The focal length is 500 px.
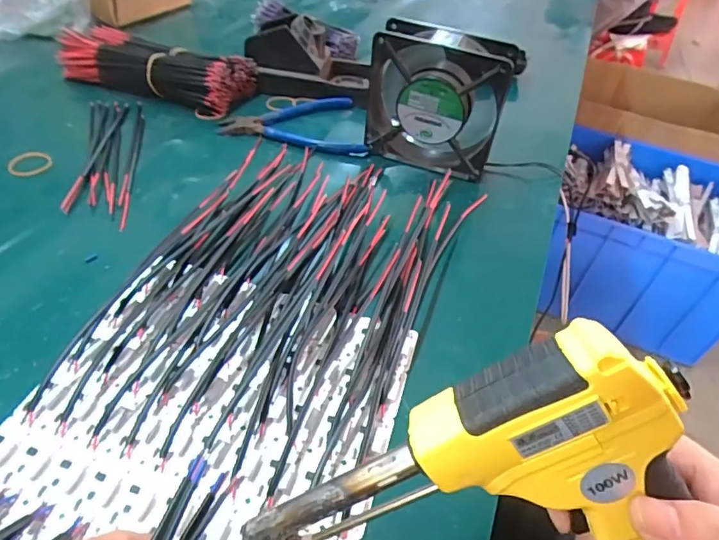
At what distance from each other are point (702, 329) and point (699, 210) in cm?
44.3

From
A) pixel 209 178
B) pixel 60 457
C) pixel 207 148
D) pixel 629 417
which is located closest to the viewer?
pixel 629 417

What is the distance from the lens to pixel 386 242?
413 millimetres

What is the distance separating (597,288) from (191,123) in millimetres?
1195

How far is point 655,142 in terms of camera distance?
1.647 metres

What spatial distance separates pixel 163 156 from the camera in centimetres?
47.4

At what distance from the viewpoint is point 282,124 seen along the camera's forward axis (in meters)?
0.531

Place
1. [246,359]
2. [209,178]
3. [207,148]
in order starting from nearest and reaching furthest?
[246,359], [209,178], [207,148]

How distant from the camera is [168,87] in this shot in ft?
1.769

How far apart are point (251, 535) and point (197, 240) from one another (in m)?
0.206

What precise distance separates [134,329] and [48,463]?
89 millimetres

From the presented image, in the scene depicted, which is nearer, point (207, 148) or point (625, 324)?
point (207, 148)

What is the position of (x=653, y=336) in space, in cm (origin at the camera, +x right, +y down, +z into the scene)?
(81.9, 18.5, 140.4)

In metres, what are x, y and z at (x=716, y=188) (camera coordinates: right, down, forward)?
(1.149, -0.261, 1.623)

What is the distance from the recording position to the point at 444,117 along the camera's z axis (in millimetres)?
454

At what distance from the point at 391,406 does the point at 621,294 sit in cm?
126.4

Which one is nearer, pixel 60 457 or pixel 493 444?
pixel 493 444

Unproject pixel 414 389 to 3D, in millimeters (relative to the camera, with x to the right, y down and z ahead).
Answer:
(34, 74, 312)

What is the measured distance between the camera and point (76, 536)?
0.751ft

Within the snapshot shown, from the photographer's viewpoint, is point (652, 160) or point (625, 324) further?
point (652, 160)

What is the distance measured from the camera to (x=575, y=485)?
18.2cm

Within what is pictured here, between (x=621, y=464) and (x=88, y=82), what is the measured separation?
625mm

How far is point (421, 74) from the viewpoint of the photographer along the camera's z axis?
44.1cm
